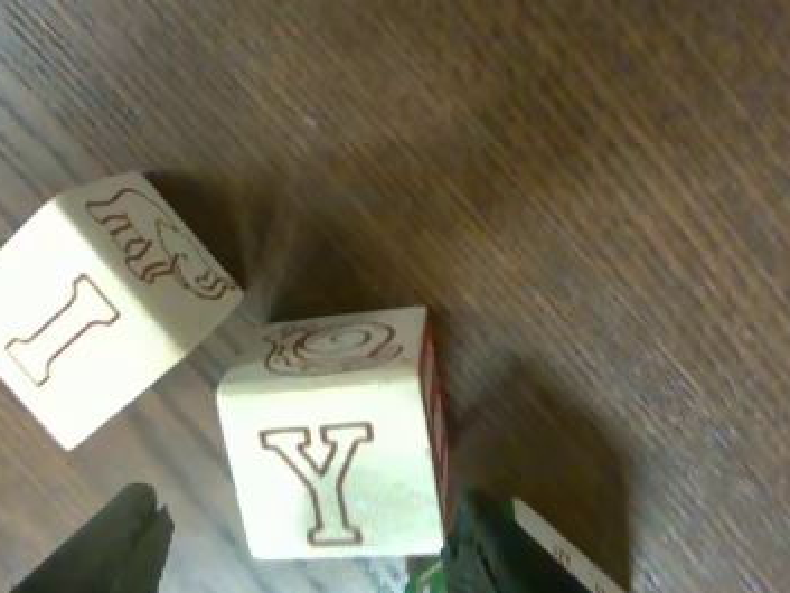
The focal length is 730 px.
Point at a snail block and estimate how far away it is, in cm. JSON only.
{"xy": [95, 300], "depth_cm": 10.8}
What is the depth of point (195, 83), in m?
0.128
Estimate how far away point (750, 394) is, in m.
0.121
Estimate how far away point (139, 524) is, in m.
0.083
